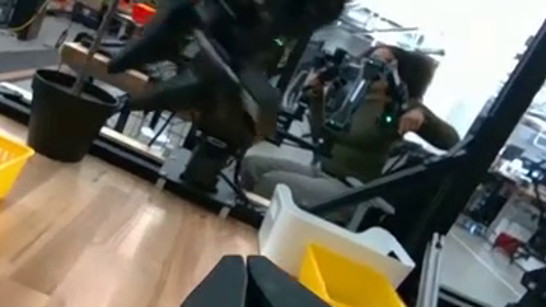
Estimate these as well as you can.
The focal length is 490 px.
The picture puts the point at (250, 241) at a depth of 70.7 centimeters.
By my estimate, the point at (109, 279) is 44.0 centimeters from the camera.
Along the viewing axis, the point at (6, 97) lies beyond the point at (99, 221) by 19.0 centimeters.
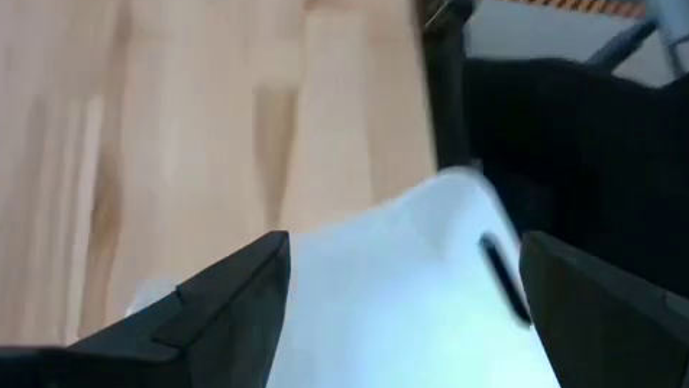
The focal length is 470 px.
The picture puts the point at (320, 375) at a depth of 27.1 centimeters.
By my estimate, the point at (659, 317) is 6.4 centimeters from the camera.
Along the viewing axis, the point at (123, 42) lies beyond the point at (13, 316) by 6.1 centimeters.
